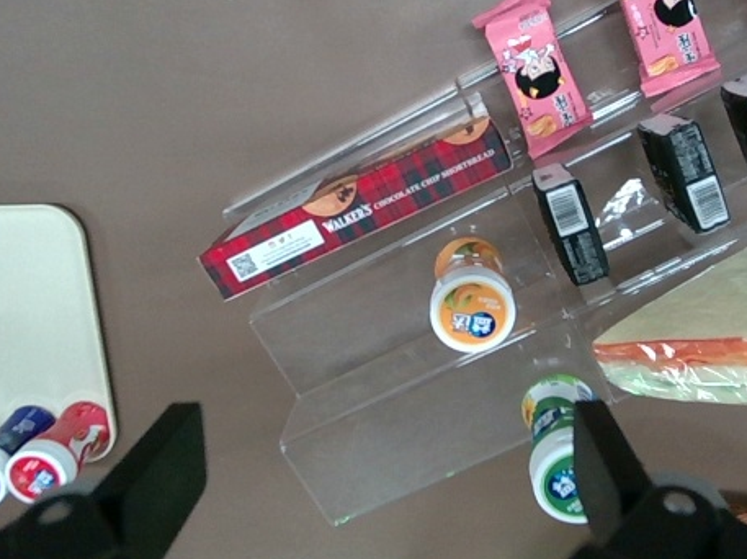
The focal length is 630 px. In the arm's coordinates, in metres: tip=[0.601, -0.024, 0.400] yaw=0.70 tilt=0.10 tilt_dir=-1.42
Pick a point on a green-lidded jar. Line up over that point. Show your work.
Green-lidded jar: pixel (558, 476)
Going straight down, the gripper lands at: (444, 174)
Offset right in the image ≈ 0.068 m
Offset up in the image ≈ -0.155 m
Image right, in the arm's axes = (cos(yaw), sin(yaw)) = (cos(0.70), sin(0.70)) = (0.765, 0.644)
Image up, in the arm's axes = (-sin(yaw), cos(yaw)) = (-0.644, 0.765)
Move = offset right × image right + offset up × image up = 0.068 × (0.765, 0.644) + (-0.155) × (-0.644, 0.765) = (0.152, -0.075) m
New position = tip + move = (0.601, -0.024) + (0.152, -0.075) = (0.753, -0.099) m
Length of the move = √(0.152² + (-0.075)²) = 0.169 m
Already lined up (within 0.02 m)? 0.169 ≥ 0.02, so no
